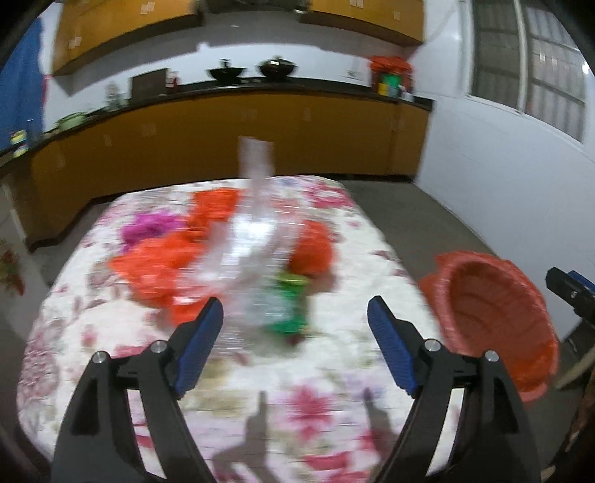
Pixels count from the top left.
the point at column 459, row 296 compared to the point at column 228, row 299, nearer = point at column 228, row 299
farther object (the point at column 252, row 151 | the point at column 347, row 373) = point at column 252, row 151
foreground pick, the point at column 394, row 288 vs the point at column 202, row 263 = point at column 202, row 263
